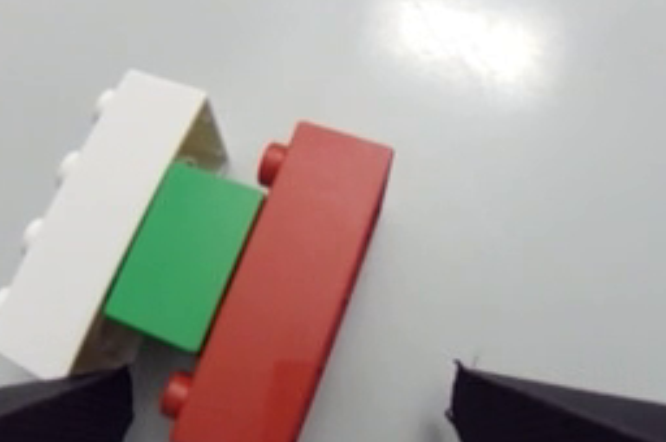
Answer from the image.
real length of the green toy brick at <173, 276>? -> I'd say 3.0 cm.
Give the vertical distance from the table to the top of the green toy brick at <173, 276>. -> It reaches 3.2 cm.
